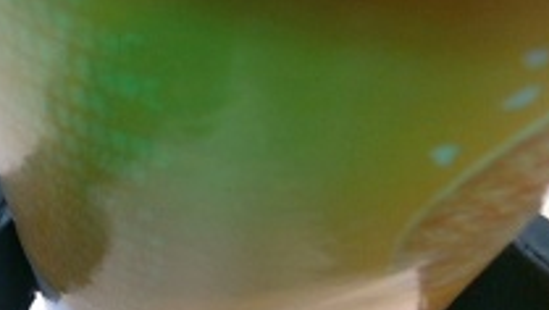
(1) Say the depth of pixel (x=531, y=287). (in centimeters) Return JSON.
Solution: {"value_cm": 8.2}
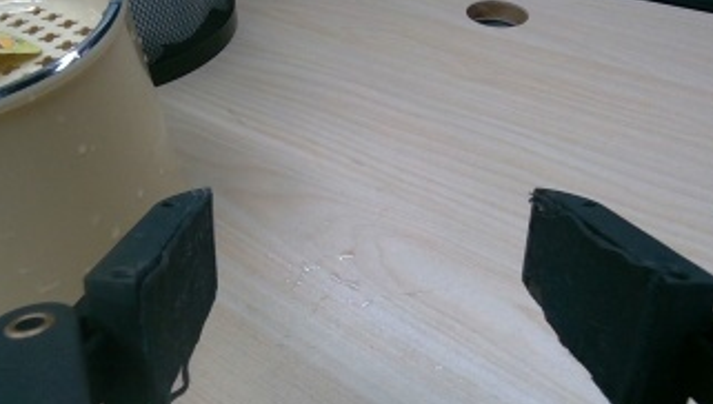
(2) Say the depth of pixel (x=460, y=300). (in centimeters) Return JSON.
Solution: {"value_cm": 21.6}
